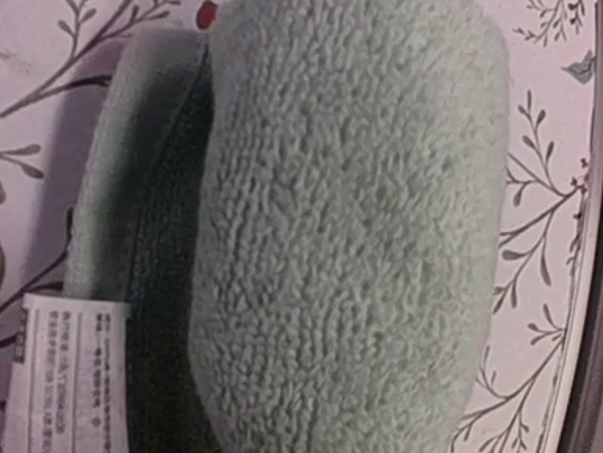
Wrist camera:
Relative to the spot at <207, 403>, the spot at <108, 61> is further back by 3.0 centimetres.
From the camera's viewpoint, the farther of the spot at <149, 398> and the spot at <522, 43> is the spot at <522, 43>.
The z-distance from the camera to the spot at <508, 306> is 14.9 centimetres.
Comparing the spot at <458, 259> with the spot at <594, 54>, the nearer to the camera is the spot at <458, 259>.
